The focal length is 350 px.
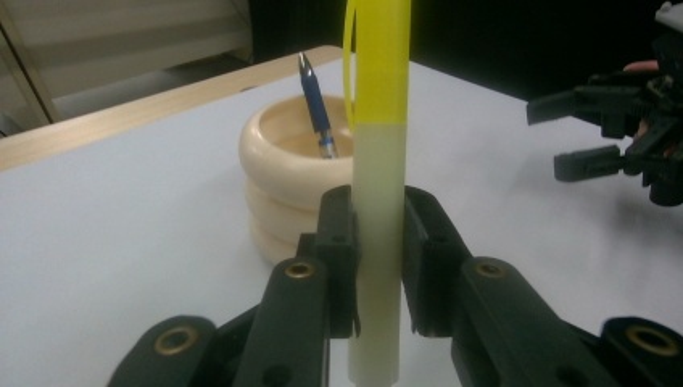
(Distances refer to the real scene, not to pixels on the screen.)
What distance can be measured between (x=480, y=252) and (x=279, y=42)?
5.136ft

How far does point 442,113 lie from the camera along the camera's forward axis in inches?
18.02

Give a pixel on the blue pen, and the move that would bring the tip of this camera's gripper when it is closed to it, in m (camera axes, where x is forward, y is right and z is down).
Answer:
(316, 104), offset (0.123, -0.027, -0.068)

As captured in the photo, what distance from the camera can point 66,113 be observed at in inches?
61.14

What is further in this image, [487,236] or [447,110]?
[447,110]

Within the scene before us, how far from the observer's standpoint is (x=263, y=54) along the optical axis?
1704mm

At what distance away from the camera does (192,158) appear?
33.9 cm

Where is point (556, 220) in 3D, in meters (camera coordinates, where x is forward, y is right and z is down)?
(0.318, 0.196, 0.024)

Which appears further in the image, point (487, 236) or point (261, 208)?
point (487, 236)

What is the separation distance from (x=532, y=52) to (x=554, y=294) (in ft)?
2.284

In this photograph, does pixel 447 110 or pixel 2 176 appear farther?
pixel 447 110

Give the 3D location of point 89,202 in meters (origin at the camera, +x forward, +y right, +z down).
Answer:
(0.283, -0.206, 0.007)

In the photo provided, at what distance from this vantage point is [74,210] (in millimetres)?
276

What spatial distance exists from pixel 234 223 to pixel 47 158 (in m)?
0.196

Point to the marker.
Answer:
(376, 200)

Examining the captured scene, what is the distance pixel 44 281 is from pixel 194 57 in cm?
160.0

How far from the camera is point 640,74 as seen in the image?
293 millimetres

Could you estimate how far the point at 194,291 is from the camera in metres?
0.232

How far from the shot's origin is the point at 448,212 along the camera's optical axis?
31.5 centimetres

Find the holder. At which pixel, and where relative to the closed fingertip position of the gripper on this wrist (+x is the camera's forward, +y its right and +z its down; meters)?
[282,186], offset (0.078, -0.042, -0.012)
